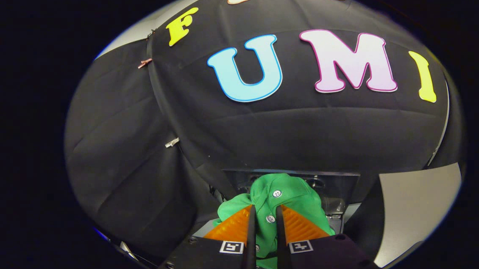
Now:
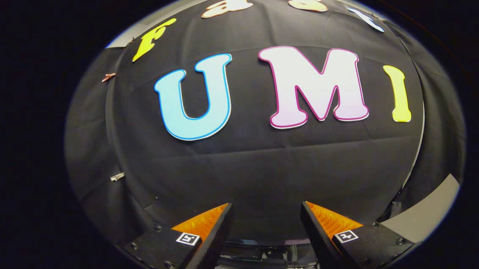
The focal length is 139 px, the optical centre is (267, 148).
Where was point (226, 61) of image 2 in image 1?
[272, 40]
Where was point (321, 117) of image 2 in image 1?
[356, 86]
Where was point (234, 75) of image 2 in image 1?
[280, 51]
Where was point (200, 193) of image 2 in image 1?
[254, 146]
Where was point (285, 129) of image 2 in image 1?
[327, 93]
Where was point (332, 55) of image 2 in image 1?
[362, 38]
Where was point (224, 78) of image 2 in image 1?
[273, 53]
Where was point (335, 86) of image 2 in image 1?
[367, 63]
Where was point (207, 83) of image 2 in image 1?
[259, 57]
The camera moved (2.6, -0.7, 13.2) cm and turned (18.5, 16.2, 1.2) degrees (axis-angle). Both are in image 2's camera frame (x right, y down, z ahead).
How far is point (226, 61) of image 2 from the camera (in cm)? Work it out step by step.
In image 1: (272, 40)
Lens distortion: too large to triangulate
Depth by eye ≈ 36.7 cm
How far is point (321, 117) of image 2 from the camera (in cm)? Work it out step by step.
In image 1: (356, 86)
Lens distortion: too large to triangulate
Depth by eye ≈ 42.6 cm
